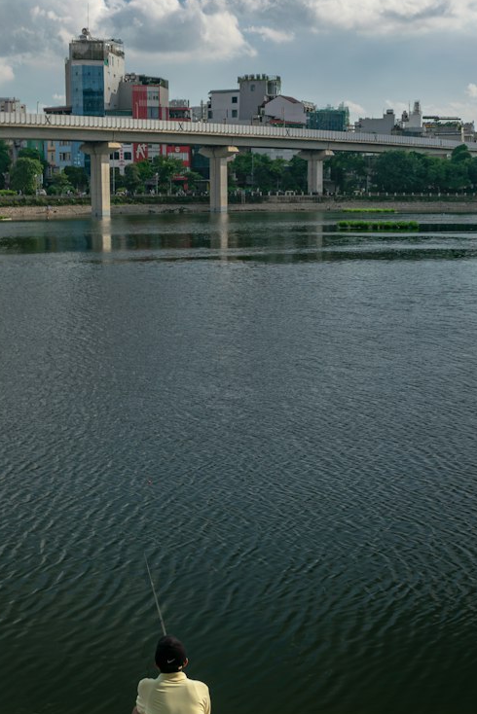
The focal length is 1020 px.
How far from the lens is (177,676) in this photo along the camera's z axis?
679cm

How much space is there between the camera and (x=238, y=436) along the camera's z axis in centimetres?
1832

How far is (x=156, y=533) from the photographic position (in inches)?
526

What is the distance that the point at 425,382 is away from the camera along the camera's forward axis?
23.6m

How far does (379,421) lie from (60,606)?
9.70 meters

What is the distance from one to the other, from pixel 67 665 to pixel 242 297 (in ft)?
103

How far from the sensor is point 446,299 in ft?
135

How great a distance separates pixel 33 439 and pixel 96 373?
668cm

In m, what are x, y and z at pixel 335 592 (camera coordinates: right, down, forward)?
(1.10, 2.69, 11.66)

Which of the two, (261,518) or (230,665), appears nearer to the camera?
(230,665)

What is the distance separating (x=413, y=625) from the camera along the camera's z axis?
35.9 ft

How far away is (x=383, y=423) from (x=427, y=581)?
751 cm

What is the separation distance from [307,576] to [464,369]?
47.4 ft

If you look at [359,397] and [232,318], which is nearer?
[359,397]

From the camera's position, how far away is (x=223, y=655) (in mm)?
10196

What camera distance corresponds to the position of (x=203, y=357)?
2691 centimetres

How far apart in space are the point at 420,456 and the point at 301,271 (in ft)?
115

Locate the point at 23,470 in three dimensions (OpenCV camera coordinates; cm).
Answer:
(-345, 182, 1615)

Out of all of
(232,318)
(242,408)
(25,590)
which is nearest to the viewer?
(25,590)

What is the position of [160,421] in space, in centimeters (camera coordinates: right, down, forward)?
(-150, 124, 1940)

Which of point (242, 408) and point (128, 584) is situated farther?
point (242, 408)

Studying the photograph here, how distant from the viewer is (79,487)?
600 inches

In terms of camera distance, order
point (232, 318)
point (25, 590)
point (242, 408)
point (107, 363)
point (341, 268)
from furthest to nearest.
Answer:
point (341, 268)
point (232, 318)
point (107, 363)
point (242, 408)
point (25, 590)
